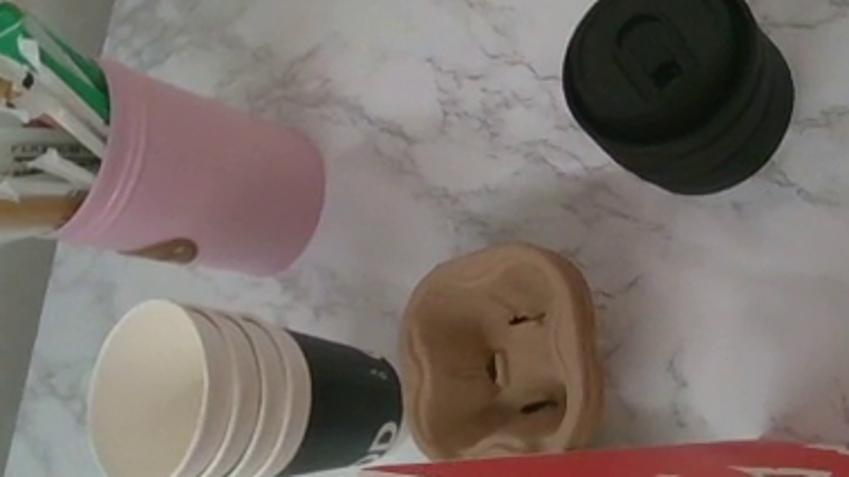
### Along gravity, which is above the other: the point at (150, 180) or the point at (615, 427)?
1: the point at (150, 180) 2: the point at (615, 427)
1

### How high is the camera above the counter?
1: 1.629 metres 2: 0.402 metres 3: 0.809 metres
2

